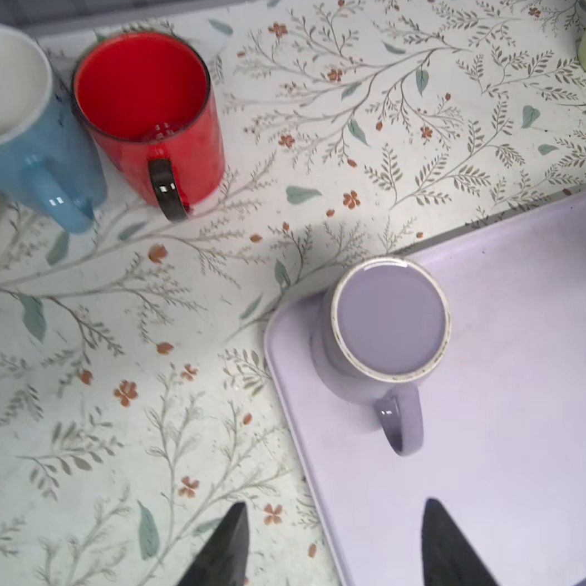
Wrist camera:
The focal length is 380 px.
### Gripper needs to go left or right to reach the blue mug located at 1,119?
Left.

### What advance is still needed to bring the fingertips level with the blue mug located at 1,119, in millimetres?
Roughly 241 millimetres.

